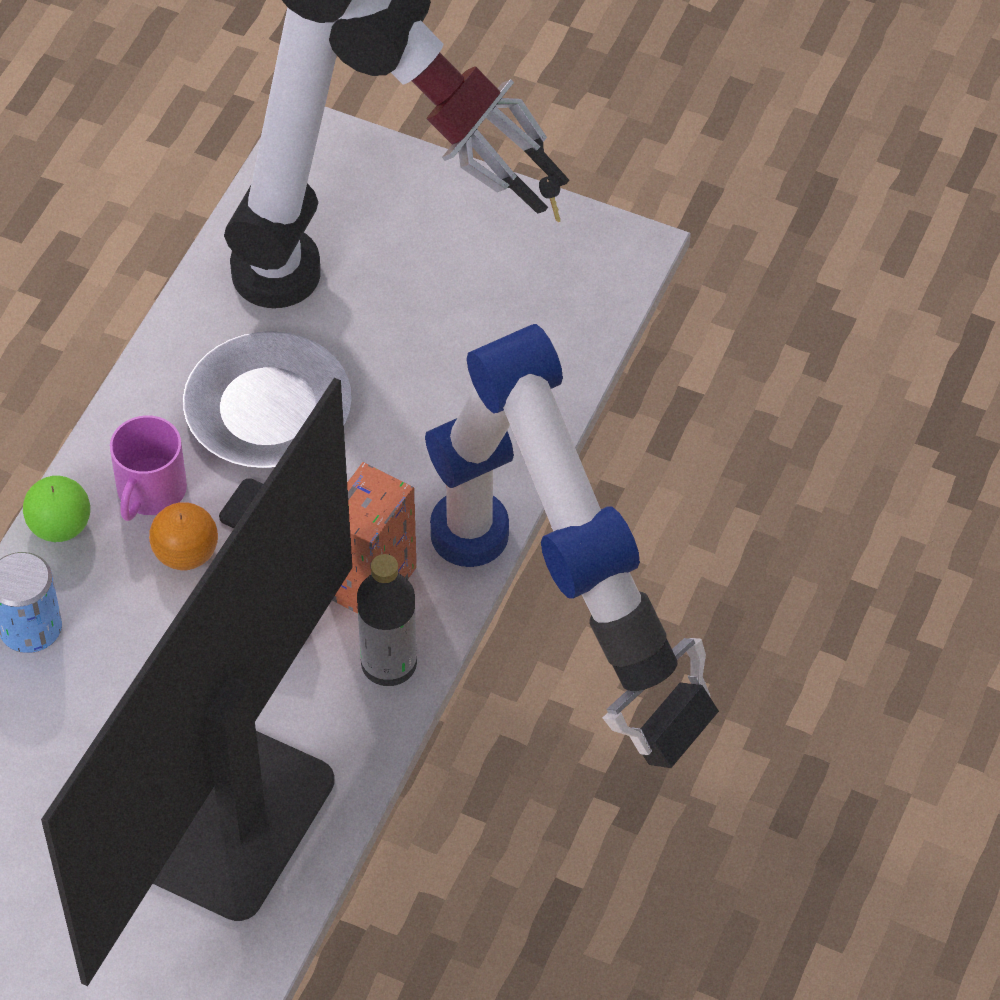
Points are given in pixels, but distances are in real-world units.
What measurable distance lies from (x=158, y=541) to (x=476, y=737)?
103.8cm

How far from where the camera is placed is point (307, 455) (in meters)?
3.258

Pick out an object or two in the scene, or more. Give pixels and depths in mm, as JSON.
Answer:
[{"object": "can", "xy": [28, 603], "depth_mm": 3550}, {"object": "block", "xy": [677, 723], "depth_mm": 3290}]

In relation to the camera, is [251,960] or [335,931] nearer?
[251,960]

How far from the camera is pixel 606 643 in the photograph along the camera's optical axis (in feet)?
10.652

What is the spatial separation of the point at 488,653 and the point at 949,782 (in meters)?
0.705

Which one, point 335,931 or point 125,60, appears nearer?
point 335,931

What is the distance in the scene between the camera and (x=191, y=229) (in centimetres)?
511.3

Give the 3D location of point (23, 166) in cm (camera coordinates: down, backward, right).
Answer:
(-55.4, -518.6, -79.2)

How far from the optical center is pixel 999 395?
194.22 inches

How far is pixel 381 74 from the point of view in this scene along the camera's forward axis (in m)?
3.520

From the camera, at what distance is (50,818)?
116.97 inches

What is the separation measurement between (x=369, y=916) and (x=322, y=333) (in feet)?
3.116

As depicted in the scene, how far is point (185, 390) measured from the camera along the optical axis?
150.67 inches

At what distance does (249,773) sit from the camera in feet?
11.190

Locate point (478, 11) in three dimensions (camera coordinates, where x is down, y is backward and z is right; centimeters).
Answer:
(-84.3, -538.7, -3.7)

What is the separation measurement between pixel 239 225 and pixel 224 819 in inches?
30.65
